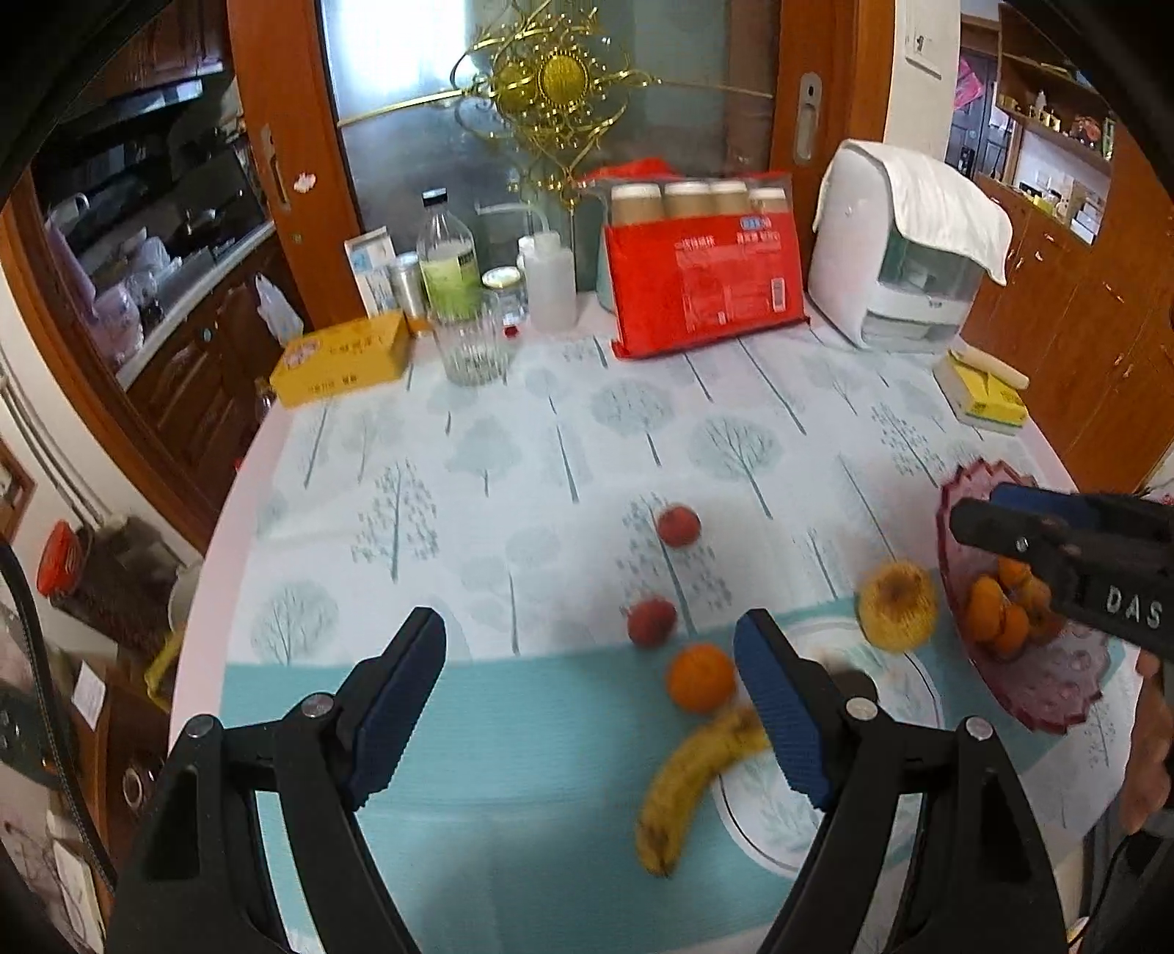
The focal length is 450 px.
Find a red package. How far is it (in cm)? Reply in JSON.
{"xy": [690, 282], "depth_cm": 45.2}
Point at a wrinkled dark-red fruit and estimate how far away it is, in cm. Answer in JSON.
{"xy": [654, 617], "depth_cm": 29.2}
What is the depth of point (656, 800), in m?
0.220
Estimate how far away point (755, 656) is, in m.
0.100
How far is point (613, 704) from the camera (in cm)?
28.4
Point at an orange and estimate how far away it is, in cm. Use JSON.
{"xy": [698, 680], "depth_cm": 25.9}
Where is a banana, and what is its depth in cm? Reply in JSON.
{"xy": [735, 737], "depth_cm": 22.9}
